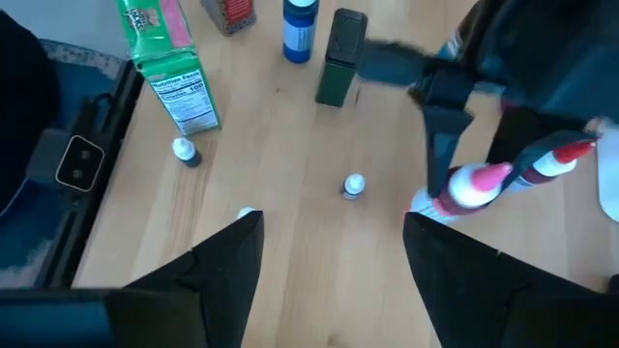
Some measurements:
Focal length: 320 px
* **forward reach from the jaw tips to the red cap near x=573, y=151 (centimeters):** 12.8
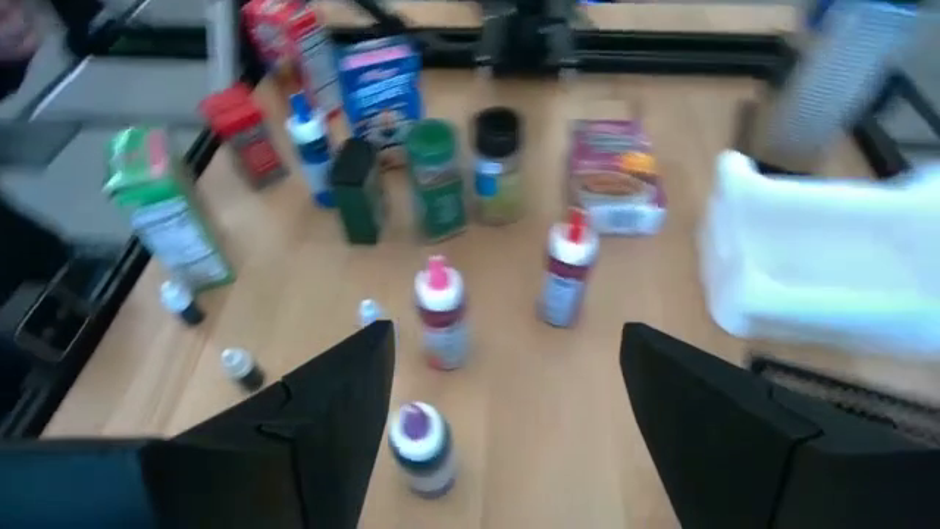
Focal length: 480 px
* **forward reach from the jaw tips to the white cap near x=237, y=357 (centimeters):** 19.9
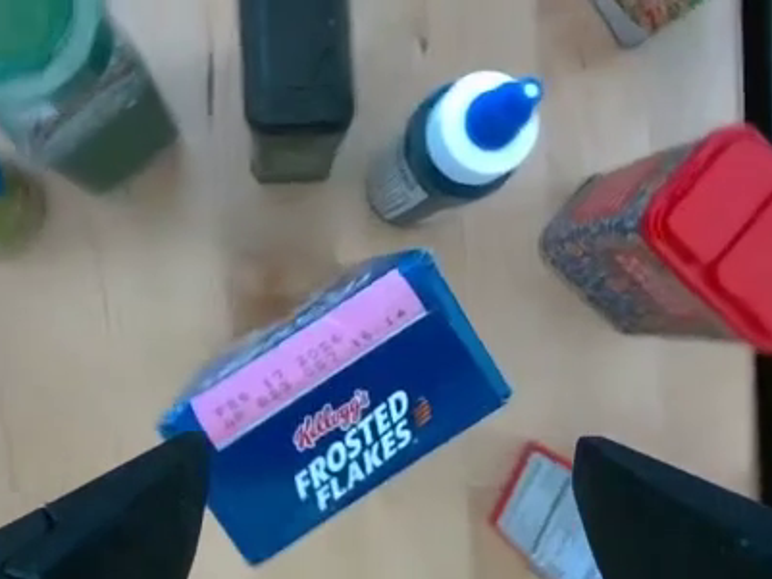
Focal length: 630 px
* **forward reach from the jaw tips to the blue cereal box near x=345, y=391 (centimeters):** 2.8
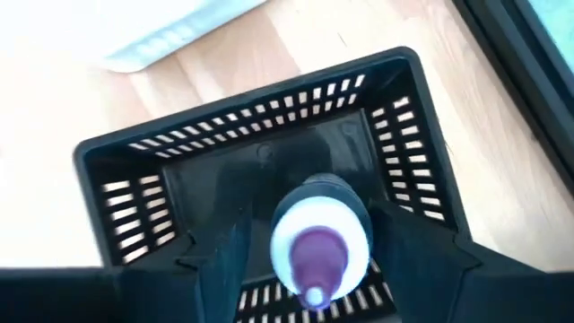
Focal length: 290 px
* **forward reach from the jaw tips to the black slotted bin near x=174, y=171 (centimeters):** 6.7
